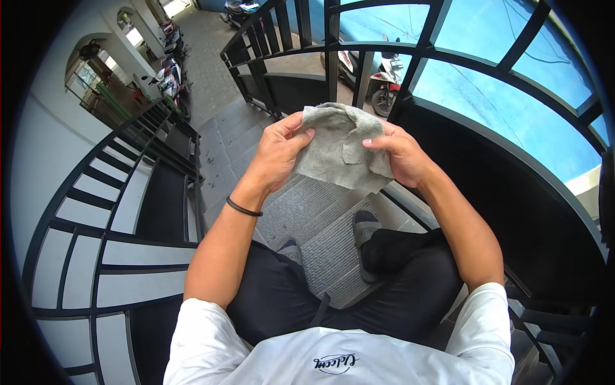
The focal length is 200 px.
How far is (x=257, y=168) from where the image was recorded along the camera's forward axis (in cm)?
25.3

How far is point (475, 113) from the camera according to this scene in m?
1.632

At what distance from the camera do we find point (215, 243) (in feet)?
0.832

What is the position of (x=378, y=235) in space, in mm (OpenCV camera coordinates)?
(217, 124, 618)

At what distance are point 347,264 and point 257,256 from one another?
1.673ft

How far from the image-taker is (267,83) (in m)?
1.081

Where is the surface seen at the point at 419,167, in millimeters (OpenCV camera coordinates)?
(148, -42, 245)

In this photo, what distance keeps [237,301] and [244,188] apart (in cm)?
21.2

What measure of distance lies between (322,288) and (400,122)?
65.7 cm

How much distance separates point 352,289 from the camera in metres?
0.728

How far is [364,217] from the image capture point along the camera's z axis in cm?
77.6

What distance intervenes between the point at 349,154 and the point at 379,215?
1.848 feet

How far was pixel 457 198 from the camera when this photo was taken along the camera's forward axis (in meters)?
0.238

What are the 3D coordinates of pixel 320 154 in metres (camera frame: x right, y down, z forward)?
(0.012, -0.065, 0.292)

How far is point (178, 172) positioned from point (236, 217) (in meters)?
1.209

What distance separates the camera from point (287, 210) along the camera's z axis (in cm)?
97.9

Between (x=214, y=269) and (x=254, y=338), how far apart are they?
184mm

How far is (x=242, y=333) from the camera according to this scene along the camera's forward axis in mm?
302
